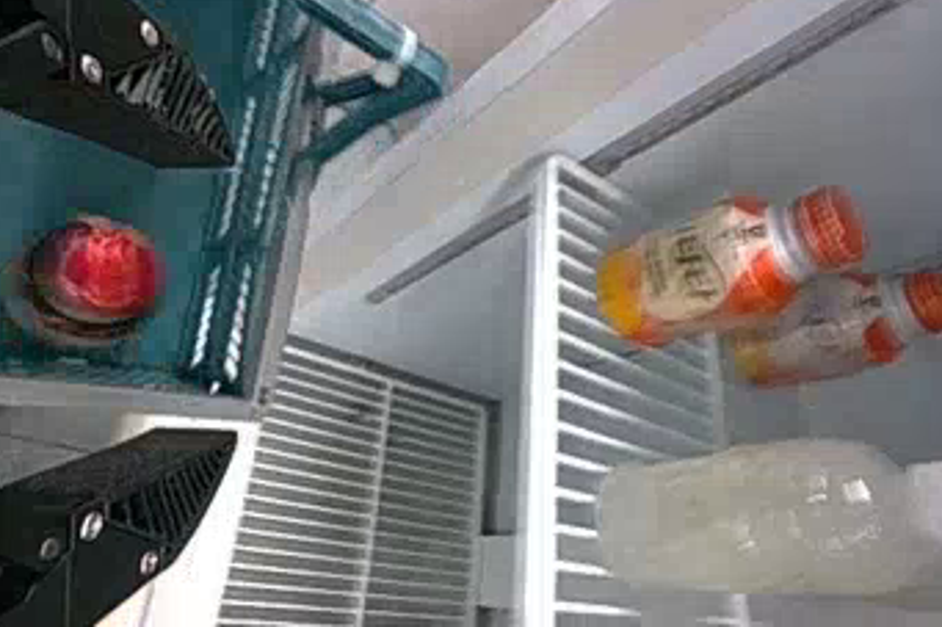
- Any idea how wide the bottle at column 708, row 274 is? [centimetres]
- 6.2 cm
- Along the viewing direction, how far away is the bottle at column 708, row 274? [centimetres]
- 30.8 cm
